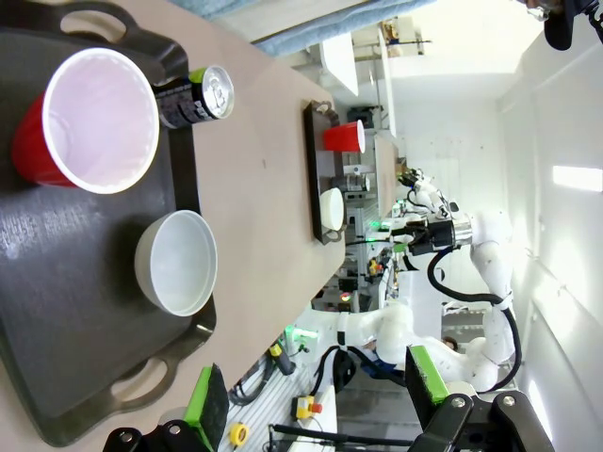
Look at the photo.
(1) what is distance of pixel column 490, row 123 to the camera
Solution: approximately 4.319 metres
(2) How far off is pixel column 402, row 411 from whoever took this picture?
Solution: approximately 3.417 metres
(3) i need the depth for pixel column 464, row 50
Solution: approximately 3.360 metres
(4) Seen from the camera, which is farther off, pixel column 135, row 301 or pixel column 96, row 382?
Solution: pixel column 135, row 301
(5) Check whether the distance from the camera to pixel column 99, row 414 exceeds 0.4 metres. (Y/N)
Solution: N
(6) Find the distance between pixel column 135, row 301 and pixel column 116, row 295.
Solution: approximately 0.029 metres
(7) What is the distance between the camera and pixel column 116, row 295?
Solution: approximately 0.330 metres
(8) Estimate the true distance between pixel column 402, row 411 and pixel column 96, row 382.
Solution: approximately 3.925 metres
